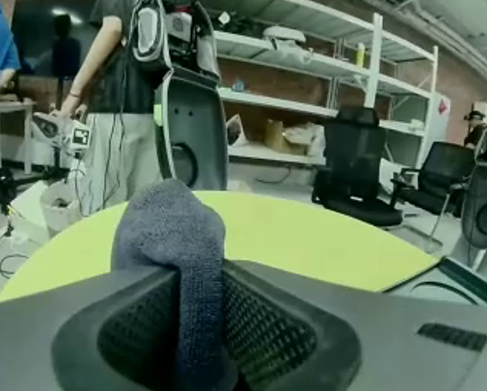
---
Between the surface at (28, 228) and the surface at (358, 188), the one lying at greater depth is the surface at (358, 188).
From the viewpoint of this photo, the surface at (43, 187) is 4.0 feet away.
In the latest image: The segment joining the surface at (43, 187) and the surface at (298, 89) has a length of 8.6 feet.
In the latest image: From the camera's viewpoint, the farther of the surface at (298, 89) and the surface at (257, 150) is the surface at (298, 89).
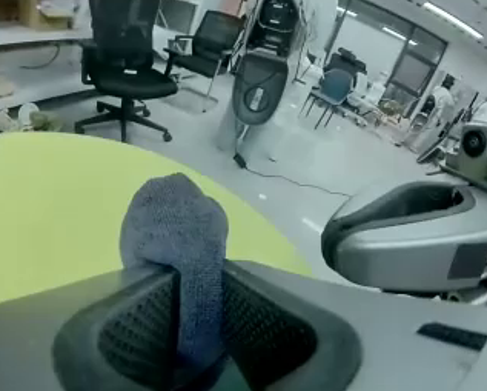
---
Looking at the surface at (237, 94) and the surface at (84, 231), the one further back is the surface at (237, 94).
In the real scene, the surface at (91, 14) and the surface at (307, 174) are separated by 7.2 feet, point to point.
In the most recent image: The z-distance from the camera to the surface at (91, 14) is 3.4 feet.
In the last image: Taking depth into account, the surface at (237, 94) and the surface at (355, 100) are 15.3 feet apart.
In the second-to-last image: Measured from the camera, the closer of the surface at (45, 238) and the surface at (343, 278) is the surface at (343, 278).
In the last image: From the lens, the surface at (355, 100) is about 16.3 feet away.
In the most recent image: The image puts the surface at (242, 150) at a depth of 6.2 feet.
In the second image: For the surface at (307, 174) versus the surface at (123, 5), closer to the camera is the surface at (123, 5).
